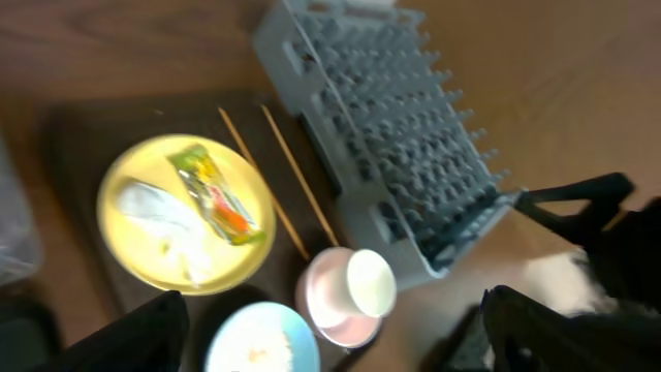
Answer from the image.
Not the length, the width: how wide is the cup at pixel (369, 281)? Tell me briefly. About 10.0 cm, judging by the image.
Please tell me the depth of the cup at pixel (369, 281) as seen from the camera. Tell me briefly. Somewhere near 40.0 cm.
